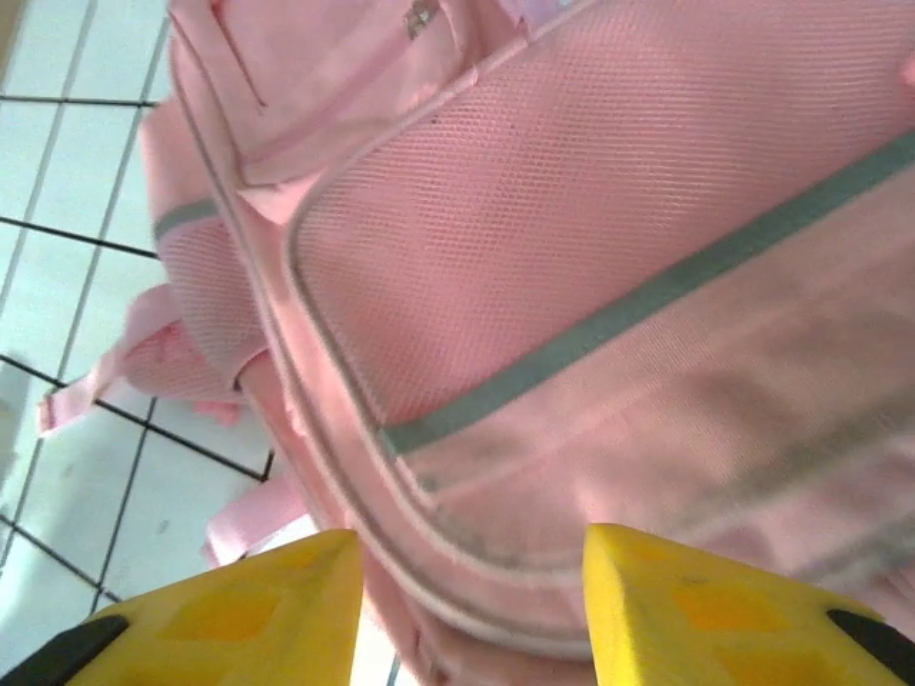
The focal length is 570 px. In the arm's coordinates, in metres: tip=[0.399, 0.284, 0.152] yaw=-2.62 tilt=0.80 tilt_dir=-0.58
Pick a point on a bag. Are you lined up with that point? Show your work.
Bag: at (538, 270)
Going straight down, the gripper lands at: (568, 529)
Gap right in the picture ≈ -0.004 m
Gap up in the picture ≈ 0.070 m
Picture right, in the arm's axes = (cos(yaw), sin(yaw)) = (cos(-2.62), sin(-2.62)) = (-0.867, -0.498)
Picture up, in the arm's axes = (-sin(yaw), cos(yaw)) = (0.498, -0.867)
Move = gap right × picture right + gap up × picture up = -0.004 × (-0.867, -0.498) + 0.070 × (0.498, -0.867) = (0.038, -0.059) m
New position = tip + move = (0.399, 0.284) + (0.038, -0.059) = (0.437, 0.225) m
Length of the move = √(0.038² + (-0.059)²) = 0.070 m
Lined up (within 0.02 m)? 0.070 ≥ 0.02, so no
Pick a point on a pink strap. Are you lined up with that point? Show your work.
Pink strap: at (272, 506)
Going straight down, the gripper lands at: (568, 529)
Gap right in the picture ≈ -0.166 m
Gap up in the picture ≈ 0.002 m
Picture right, in the arm's axes = (cos(yaw), sin(yaw)) = (cos(-2.62), sin(-2.62)) = (-0.867, -0.498)
Picture up, in the arm's axes = (-sin(yaw), cos(yaw)) = (0.498, -0.867)
Move = gap right × picture right + gap up × picture up = -0.166 × (-0.867, -0.498) + 0.002 × (0.498, -0.867) = (0.145, 0.081) m
New position = tip + move = (0.399, 0.284) + (0.145, 0.081) = (0.544, 0.365) m
Length of the move = √(0.145² + 0.081²) = 0.166 m
Lined up (within 0.02 m)? 0.166 ≥ 0.02, so no
